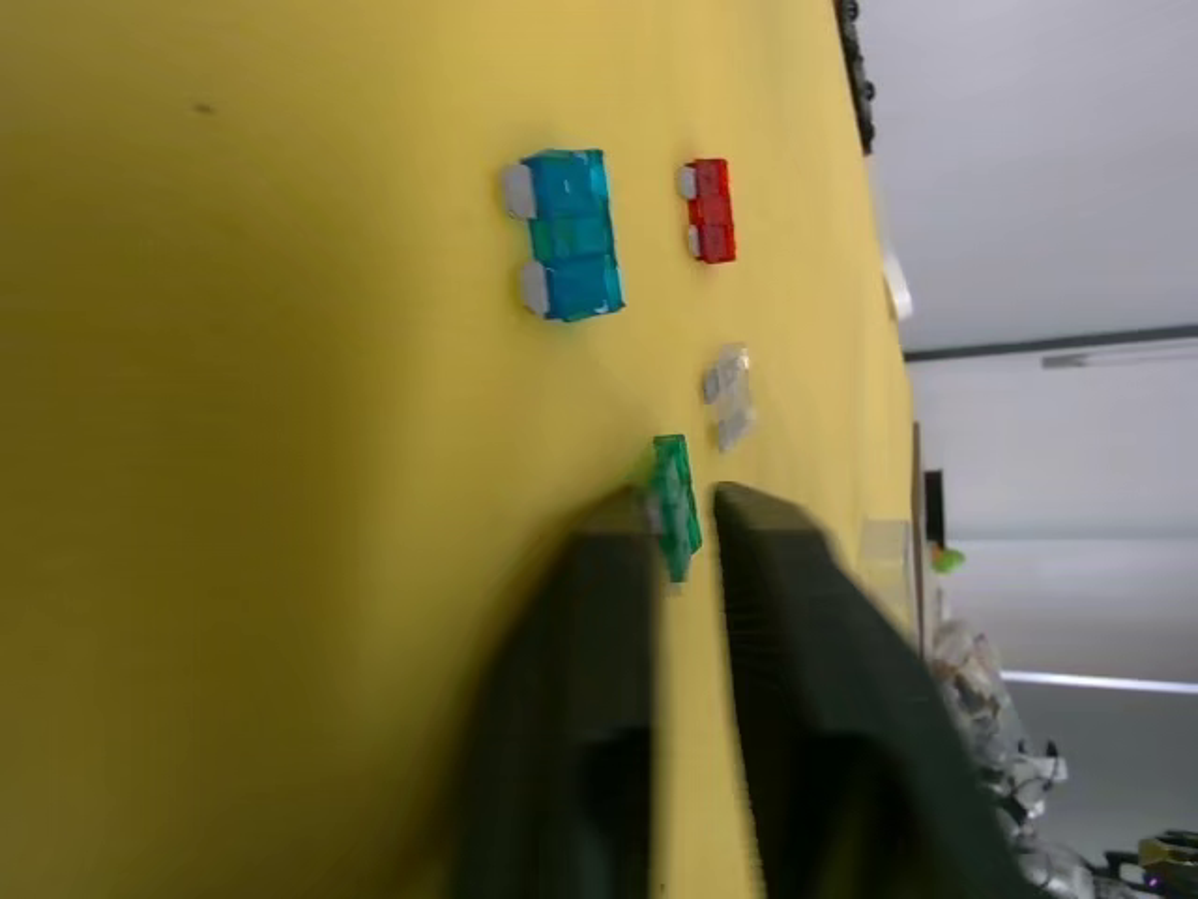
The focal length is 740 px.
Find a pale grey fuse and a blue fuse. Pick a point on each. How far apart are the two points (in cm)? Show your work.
Pale grey fuse: pixel (727, 396), depth ≈ 14.8 cm
Blue fuse: pixel (566, 235), depth ≈ 8.6 cm
Offset in the image plane ≈ 3.3 cm
Depth offset = 14.8 - 8.6 = 6.2 cm
Straight-line distance = √(offset in the image plane² + depth offset²) = √(3.3² + 6.2²) = 7.0 cm
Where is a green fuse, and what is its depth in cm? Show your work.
Location: (671, 508)
Edge pixels: (662, 435), (685, 579)
Apparent span = √((685 - 662)² + (579 - 435)²) = 146 px
True span ≈ 2.3 cm
Distance from the camera = focal length · true span / apparent span = 740 · 2.3 / 146 = 11.7 cm
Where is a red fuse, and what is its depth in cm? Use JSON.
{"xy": [710, 210], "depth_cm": 14.1}
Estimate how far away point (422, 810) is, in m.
0.064
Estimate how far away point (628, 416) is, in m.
0.110
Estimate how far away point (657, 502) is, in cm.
10.7
